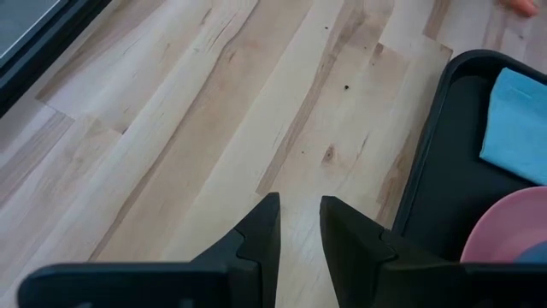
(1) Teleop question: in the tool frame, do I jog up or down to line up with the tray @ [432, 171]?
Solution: down
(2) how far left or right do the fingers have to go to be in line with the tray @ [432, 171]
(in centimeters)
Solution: right: 15.2 centimeters
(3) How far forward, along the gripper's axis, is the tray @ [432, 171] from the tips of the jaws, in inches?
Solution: 6.7 inches
